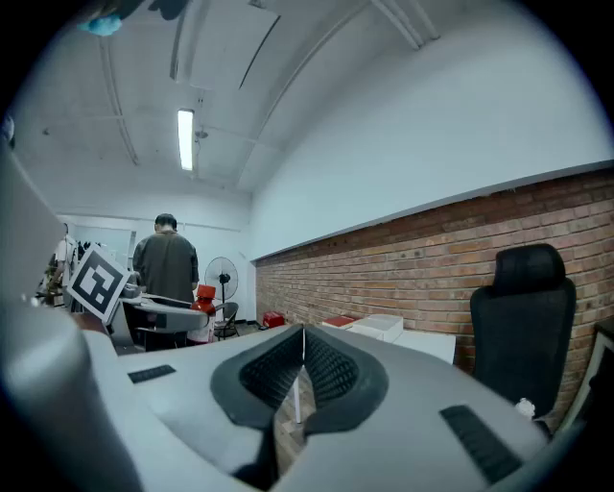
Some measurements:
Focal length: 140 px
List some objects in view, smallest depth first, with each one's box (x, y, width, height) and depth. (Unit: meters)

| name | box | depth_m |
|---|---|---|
| white box | [347, 314, 56, 29] | 0.602 |
| black office chair | [214, 302, 25, 38] | 1.692 |
| red box | [263, 311, 22, 17] | 1.757 |
| black standing fan | [205, 257, 33, 46] | 2.338 |

